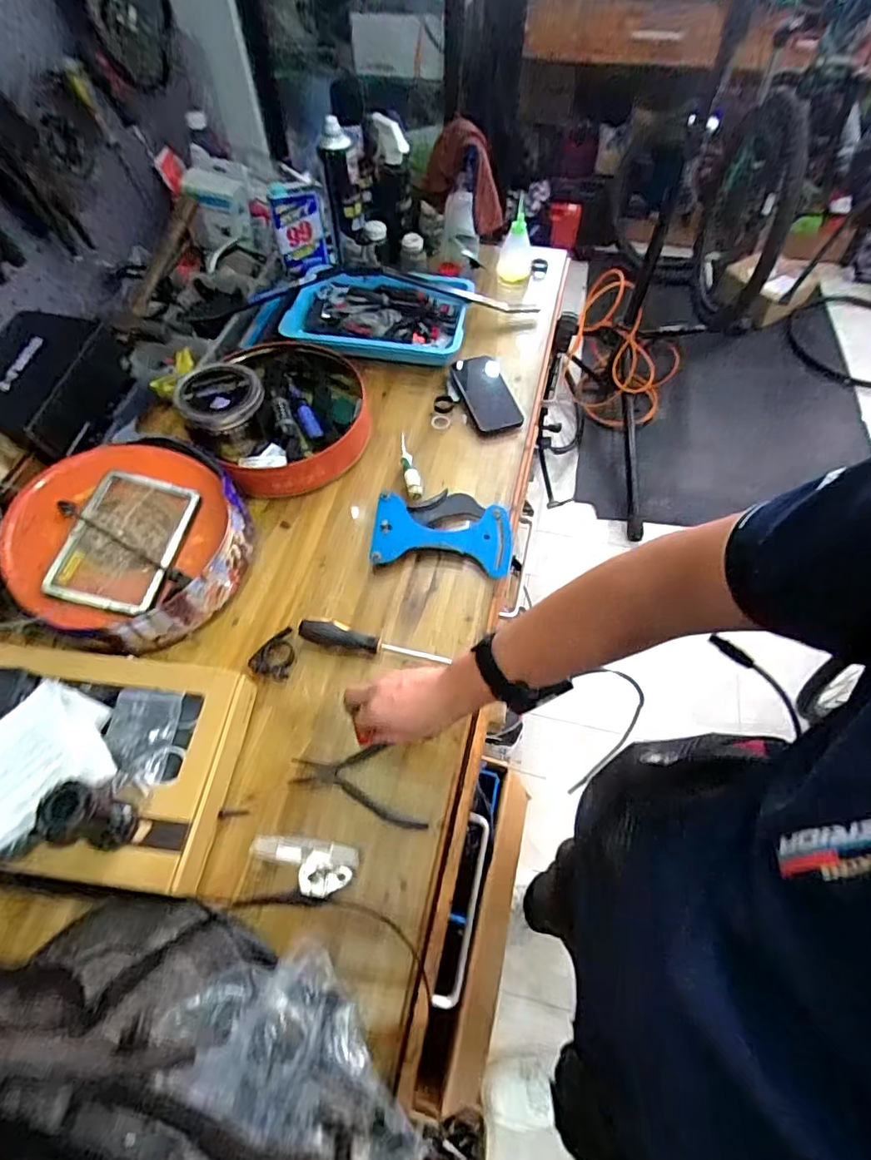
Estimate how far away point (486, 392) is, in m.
0.915
